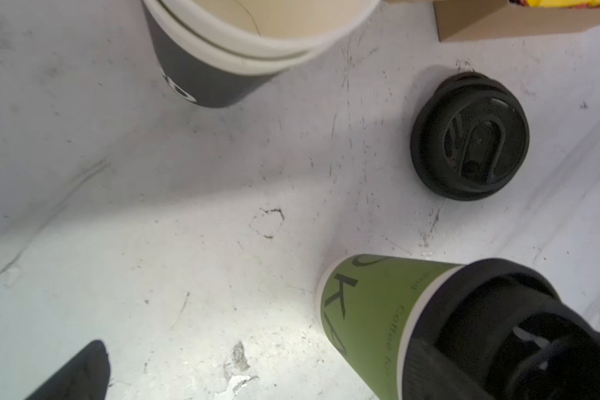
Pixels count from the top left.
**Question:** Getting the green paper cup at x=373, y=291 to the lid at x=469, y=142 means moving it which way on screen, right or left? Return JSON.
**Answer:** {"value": "right"}

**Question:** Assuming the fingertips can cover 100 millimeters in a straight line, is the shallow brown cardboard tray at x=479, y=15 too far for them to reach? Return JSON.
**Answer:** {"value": true}

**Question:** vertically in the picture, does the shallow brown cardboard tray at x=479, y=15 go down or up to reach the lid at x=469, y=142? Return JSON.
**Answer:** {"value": "down"}

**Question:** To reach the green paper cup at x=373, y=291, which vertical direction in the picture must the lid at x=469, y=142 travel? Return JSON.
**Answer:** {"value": "down"}

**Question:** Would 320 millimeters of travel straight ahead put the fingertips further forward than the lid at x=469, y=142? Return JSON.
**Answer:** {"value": true}

